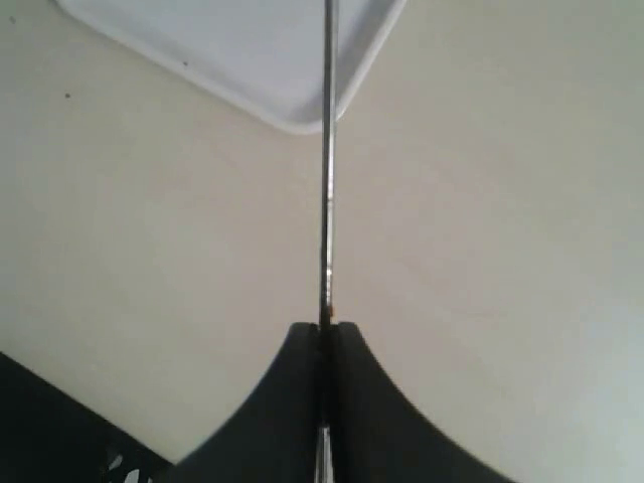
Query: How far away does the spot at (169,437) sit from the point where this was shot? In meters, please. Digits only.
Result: 0.327
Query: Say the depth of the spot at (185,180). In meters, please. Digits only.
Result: 0.310
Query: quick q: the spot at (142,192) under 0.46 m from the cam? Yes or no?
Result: yes
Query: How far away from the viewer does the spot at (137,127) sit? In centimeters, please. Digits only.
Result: 30.7
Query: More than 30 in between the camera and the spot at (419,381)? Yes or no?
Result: no
